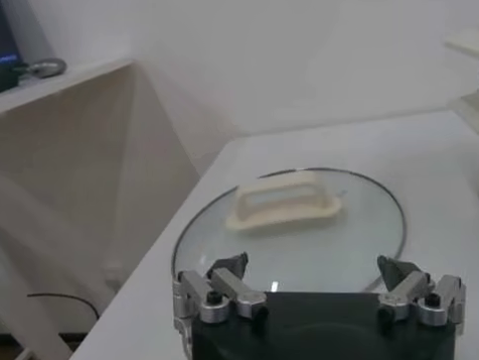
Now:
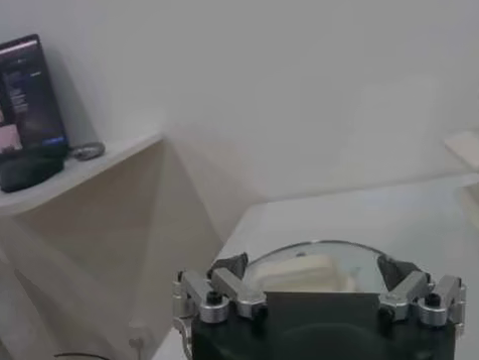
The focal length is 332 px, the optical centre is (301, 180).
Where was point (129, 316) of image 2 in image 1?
[103, 256]
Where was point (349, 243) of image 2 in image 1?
[334, 169]
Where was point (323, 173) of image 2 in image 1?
[306, 105]
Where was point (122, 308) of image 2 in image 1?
[95, 248]
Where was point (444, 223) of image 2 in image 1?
[429, 151]
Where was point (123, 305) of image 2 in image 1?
[96, 244]
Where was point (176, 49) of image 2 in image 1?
out of view
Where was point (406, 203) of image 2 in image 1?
[391, 134]
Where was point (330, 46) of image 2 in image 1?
out of view
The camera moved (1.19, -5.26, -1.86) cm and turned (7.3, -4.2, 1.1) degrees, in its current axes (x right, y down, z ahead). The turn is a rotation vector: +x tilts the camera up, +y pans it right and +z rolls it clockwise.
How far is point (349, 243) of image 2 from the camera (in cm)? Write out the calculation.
In image 1: (334, 169)
Lens distortion: small
Without the rotation = (334, 169) rotated by (-7.3, 4.2, -1.1) degrees = (359, 211)
Parallax in y = 211 - 243 = -32 px
Pixels from centre = 211 - 180 = 31 px
Depth = (focal length * move down - pixels from centre * move ahead) / parallax = (332 * (-5.26) - 31 * (-1.86)) / (-32) = (-1746.32 - (-57.66)) / (-32) = -1688.66 / (-32) = 52.8 cm
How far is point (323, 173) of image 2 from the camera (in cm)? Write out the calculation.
In image 1: (306, 105)
Lens distortion: small
Without the rotation = (306, 105) rotated by (-7.3, 4.2, -1.1) degrees = (329, 148)
Parallax in y = 148 - 173 = -25 px
Pixels from centre = 148 - 180 = -32 px
Depth = (focal length * move down - pixels from centre * move ahead) / parallax = (332 * (-5.26) - (-32) * (-1.86)) / (-25) = (-1746.32 - 59.52) / (-25) = -1805.84 / (-25) = 72.2 cm
